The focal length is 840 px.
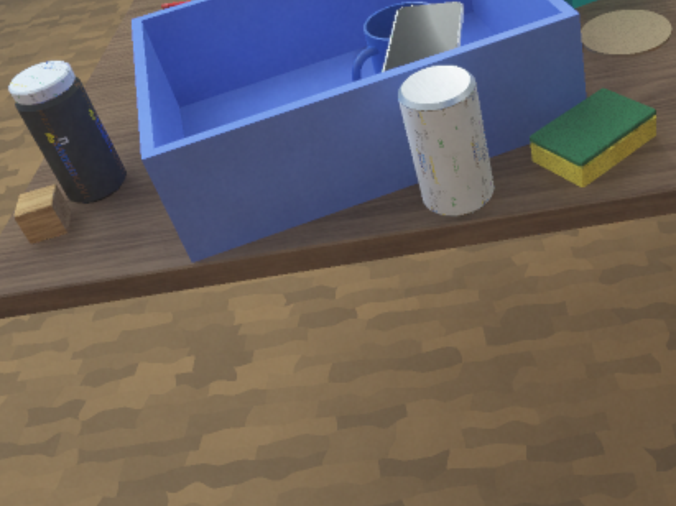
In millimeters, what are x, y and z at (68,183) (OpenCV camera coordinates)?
(-273, -73, 881)

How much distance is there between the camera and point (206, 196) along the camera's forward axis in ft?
2.448

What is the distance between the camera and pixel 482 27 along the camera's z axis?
38.39 inches

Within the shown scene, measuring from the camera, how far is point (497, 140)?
78.0 centimetres

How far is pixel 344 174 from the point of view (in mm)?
765

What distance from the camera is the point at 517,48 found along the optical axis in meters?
0.722

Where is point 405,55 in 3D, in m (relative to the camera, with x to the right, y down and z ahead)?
(0.065, -0.192, 0.795)

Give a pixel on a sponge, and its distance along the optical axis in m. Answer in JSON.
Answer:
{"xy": [592, 137], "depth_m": 0.726}

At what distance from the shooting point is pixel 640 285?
1493mm

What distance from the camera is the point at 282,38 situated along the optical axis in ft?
3.208

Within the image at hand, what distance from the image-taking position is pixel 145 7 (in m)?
1.271
